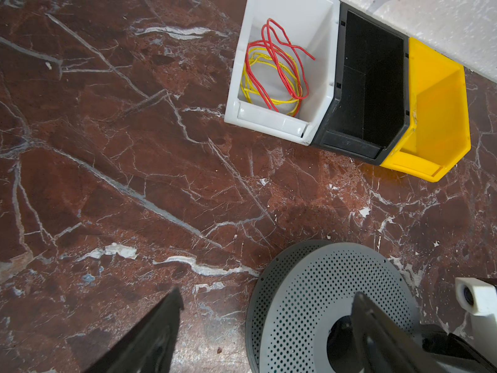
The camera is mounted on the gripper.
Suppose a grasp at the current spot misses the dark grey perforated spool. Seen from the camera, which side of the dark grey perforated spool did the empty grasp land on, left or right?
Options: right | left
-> left
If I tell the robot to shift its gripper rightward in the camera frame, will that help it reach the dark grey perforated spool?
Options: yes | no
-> yes
